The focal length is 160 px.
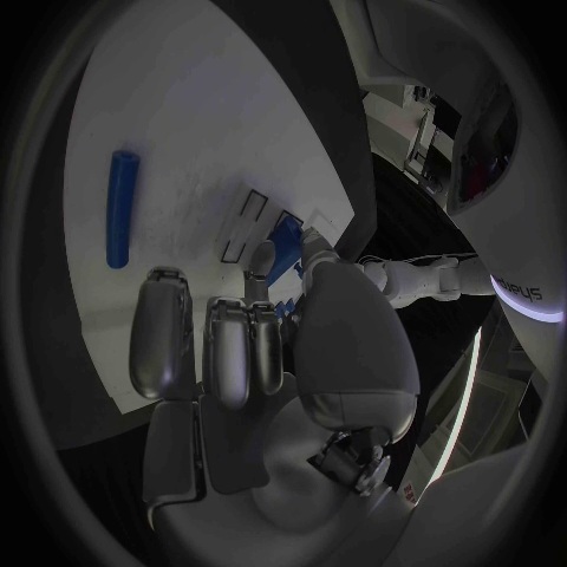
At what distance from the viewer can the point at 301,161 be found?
133 millimetres

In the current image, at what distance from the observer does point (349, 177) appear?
0.208 meters

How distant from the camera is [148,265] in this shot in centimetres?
9.1

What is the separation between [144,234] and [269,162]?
0.100 m

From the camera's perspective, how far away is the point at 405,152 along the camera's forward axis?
856 mm

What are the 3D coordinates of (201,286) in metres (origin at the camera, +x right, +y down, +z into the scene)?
(-0.075, 0.003, 0.143)

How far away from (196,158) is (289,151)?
0.253 feet

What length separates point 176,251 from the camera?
0.104m

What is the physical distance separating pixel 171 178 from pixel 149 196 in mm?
16

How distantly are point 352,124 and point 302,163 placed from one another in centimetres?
8.9

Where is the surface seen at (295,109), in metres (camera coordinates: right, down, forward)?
(0.013, -0.107, 0.095)

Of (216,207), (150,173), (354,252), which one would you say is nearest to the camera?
(150,173)

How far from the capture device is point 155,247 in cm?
8.9

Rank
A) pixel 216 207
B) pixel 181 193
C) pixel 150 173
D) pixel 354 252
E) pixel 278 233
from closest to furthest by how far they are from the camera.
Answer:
1. pixel 150 173
2. pixel 181 193
3. pixel 216 207
4. pixel 278 233
5. pixel 354 252

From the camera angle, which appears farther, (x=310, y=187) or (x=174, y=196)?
(x=310, y=187)

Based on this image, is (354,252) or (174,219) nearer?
(174,219)

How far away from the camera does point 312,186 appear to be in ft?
0.539

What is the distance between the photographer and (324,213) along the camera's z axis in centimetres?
21.5

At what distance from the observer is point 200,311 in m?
0.151

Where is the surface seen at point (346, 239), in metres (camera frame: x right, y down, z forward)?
(0.167, -0.086, 0.369)

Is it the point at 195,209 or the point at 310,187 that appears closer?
the point at 195,209

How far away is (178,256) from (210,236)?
28mm

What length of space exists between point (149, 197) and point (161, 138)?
0.028 m
